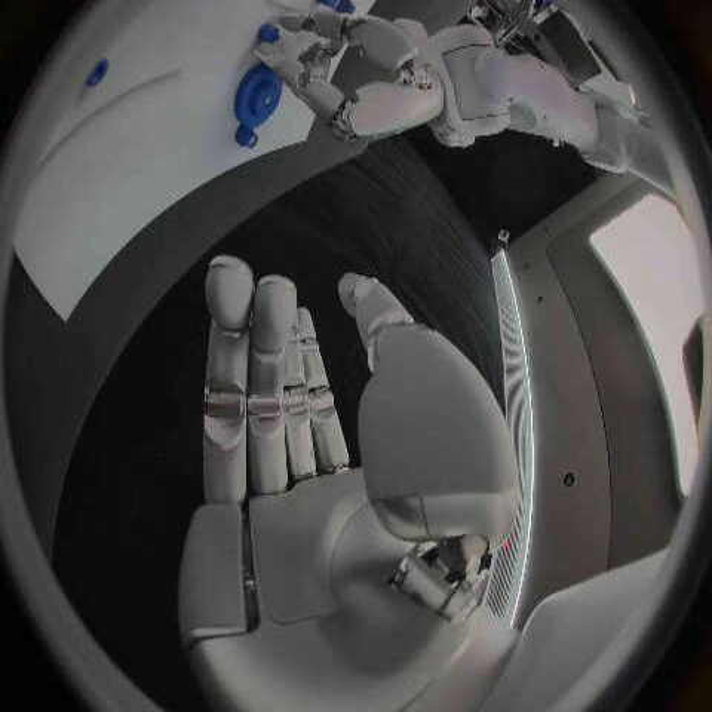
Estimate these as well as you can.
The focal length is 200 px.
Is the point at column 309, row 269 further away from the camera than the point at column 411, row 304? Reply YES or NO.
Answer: NO
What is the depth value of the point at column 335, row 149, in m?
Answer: 0.41
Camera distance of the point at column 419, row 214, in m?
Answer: 1.34
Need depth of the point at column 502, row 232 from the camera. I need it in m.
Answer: 2.14
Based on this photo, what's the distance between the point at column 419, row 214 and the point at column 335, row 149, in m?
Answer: 1.17
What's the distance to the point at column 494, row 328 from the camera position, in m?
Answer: 1.77
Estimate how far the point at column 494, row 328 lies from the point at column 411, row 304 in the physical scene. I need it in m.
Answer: 1.42
